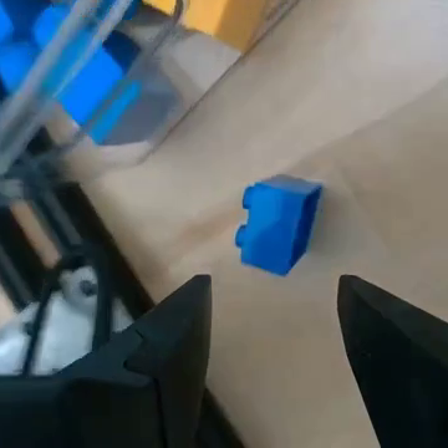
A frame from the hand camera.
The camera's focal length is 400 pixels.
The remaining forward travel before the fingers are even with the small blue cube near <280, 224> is 4.5 cm.
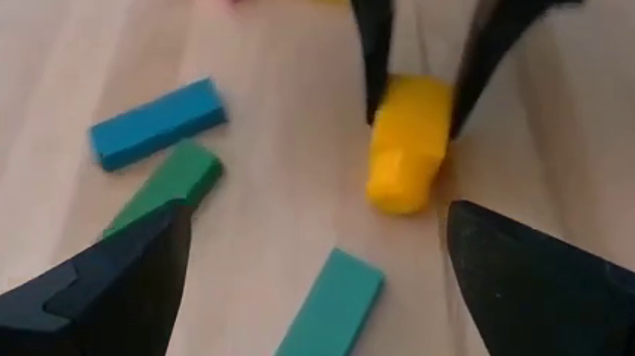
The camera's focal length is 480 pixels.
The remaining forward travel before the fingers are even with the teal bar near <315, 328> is 5.9 cm.
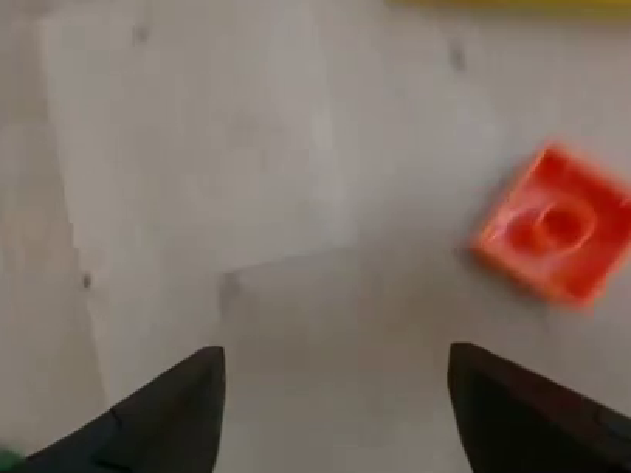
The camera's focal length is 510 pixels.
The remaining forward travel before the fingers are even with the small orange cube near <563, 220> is 3.0 cm.
